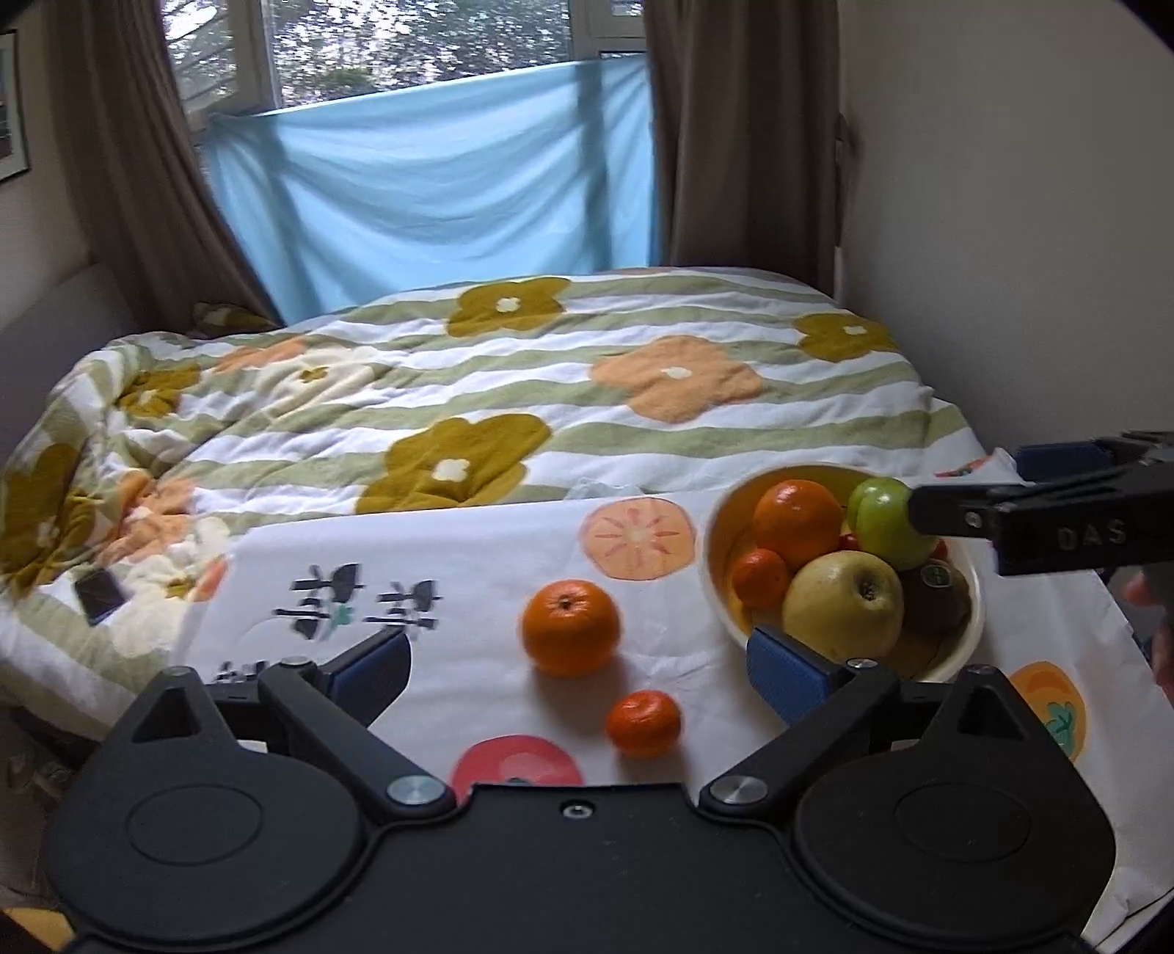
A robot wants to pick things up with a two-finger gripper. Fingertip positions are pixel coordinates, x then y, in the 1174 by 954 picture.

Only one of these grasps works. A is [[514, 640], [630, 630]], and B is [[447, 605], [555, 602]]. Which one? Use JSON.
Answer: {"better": "A", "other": "finger_hits_object"}

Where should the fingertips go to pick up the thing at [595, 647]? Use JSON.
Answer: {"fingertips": [[506, 649], [638, 631]]}

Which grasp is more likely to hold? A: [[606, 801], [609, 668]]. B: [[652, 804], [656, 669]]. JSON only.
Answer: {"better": "B", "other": "slips"}

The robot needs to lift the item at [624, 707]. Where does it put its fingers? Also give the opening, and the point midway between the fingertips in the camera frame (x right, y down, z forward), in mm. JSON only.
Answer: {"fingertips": [[589, 729], [699, 735]], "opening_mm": 60, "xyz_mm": [36, 121, 277]}

